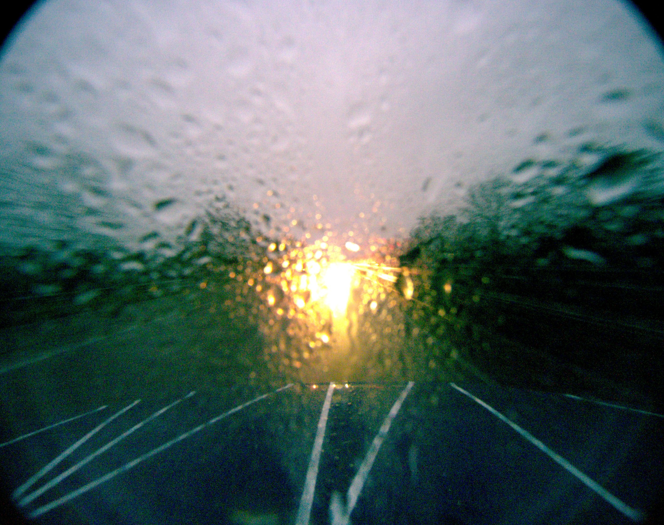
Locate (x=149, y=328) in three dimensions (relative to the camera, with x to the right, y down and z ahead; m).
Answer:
(-5.19, 1.78, 6.58)

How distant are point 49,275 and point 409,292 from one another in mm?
37927

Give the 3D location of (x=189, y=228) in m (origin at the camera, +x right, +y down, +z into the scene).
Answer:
(-20.41, -5.24, 33.22)

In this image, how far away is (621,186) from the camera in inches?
744

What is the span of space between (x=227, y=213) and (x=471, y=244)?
118 feet

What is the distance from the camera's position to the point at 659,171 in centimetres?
1673

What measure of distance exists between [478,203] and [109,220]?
3398 centimetres

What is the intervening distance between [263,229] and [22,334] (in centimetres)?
3000

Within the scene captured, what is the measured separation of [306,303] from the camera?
31.8 feet

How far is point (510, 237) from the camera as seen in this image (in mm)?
29070

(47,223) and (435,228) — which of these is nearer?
(47,223)

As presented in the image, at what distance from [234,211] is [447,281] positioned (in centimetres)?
3191

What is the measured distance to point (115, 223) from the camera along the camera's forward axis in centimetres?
1320

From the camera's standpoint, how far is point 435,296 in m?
6.85

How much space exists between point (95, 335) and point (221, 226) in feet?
95.8

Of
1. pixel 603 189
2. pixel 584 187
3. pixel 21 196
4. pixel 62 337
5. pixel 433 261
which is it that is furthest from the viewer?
pixel 433 261

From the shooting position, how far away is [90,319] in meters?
7.86

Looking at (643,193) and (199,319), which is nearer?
(199,319)

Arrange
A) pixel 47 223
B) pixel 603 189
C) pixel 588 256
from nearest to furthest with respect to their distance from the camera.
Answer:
pixel 47 223
pixel 603 189
pixel 588 256

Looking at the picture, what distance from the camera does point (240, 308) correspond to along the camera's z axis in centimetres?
895

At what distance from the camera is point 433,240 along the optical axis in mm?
54082

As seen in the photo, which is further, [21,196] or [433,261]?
[433,261]

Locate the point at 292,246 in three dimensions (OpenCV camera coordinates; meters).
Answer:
(-11.45, -5.21, 66.18)
